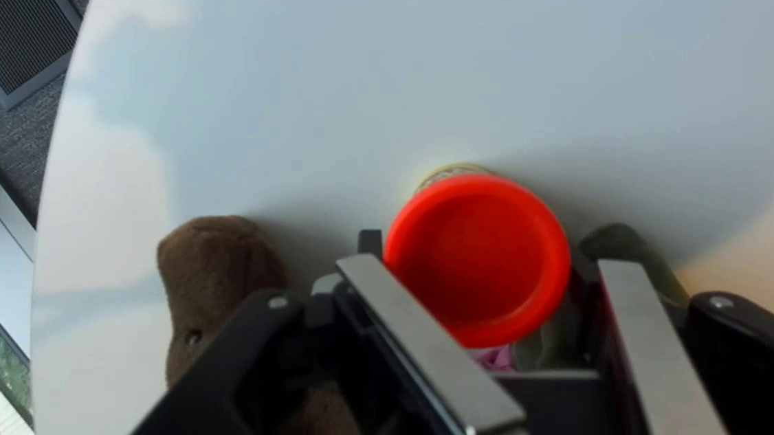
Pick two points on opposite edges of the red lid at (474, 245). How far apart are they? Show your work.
Physical size ≈ 5.2 cm
Opposite edges: (418, 187), (547, 320)
Size in the image = sqrt((547 - 418)^2 + (320 - 187)^2) = 185 px
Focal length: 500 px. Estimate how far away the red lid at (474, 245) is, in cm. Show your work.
Depth = focal length * physical size / size in the image = 500 * 5.2 / 185 = 14.1 cm
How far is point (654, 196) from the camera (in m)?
0.187
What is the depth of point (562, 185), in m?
0.189
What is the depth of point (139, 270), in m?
0.215
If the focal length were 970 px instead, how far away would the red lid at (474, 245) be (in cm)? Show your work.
Depth = focal length * physical size / size in the image = 970 * 5.2 / 185 = 27.3 cm
